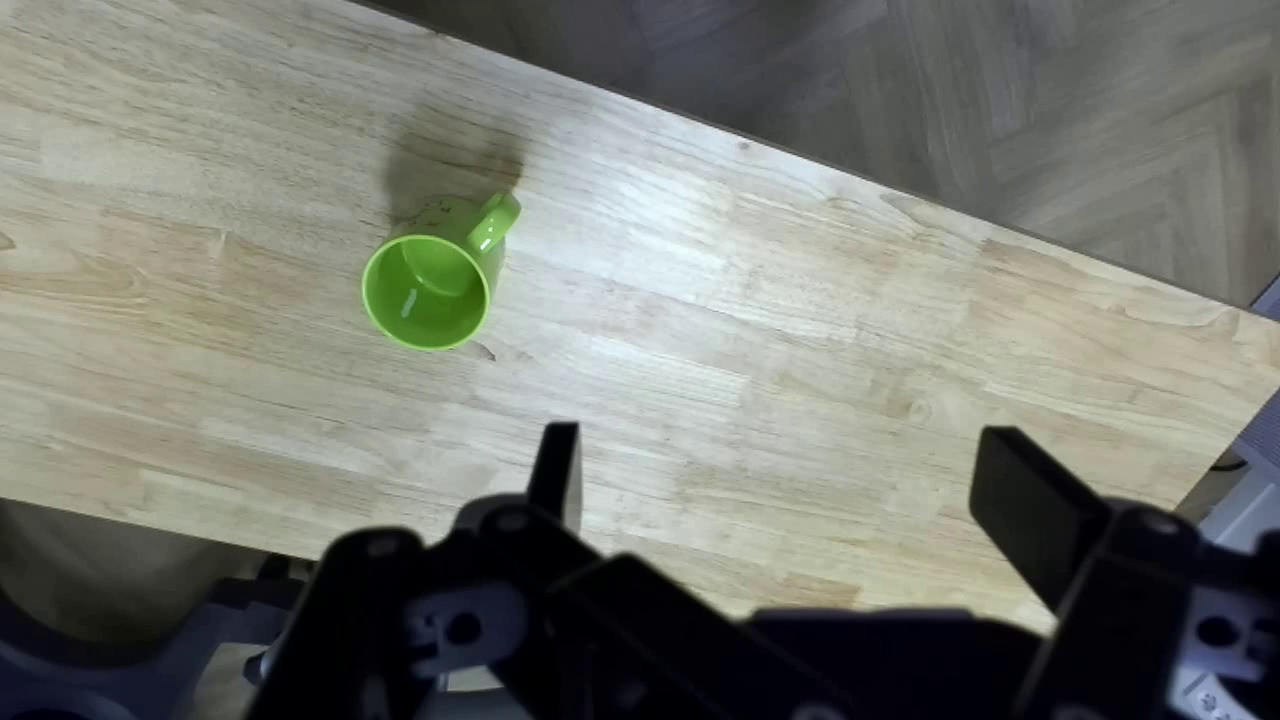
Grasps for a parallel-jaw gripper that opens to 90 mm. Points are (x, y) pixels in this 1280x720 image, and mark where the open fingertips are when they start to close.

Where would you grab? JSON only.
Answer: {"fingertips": [[396, 213], [505, 291]]}

